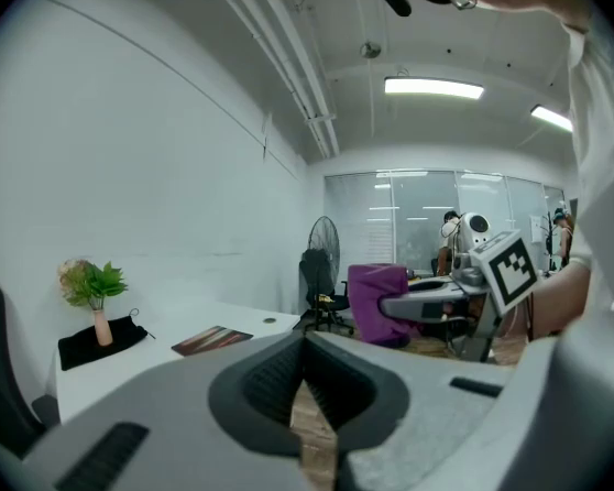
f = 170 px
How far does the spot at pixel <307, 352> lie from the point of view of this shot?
9.5 cm
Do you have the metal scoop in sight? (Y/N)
N
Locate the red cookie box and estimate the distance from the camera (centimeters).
can't see any red cookie box
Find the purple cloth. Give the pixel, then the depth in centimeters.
<373, 301>, 18.7 cm
